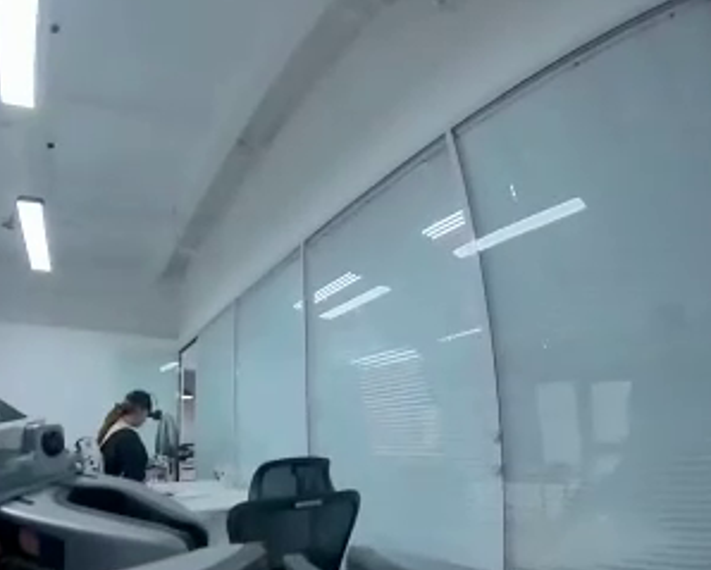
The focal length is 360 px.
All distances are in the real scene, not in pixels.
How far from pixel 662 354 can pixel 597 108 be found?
30.78 inches

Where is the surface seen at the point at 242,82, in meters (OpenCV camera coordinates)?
(-0.721, -1.380, 2.289)

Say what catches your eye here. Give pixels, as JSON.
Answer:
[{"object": "backrest", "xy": [304, 528]}]

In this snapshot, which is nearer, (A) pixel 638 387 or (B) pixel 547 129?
(A) pixel 638 387

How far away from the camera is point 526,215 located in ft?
3.876

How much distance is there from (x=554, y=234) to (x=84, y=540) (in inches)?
49.74

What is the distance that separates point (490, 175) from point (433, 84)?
0.623 metres

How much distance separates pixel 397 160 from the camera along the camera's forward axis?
1724 millimetres

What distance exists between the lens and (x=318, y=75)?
2.452 m

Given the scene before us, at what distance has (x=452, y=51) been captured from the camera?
1585 millimetres

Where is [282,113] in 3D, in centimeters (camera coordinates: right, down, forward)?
(-53.1, -132.6, 270.4)

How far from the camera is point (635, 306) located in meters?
0.860

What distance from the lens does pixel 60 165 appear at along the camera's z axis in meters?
2.495

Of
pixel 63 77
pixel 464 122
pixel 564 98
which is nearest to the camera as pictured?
pixel 564 98

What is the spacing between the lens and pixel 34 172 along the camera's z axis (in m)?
2.441

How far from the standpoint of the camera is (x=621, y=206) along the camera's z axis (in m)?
0.947

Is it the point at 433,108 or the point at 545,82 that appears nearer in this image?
the point at 545,82

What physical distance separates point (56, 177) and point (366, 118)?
8.734 feet
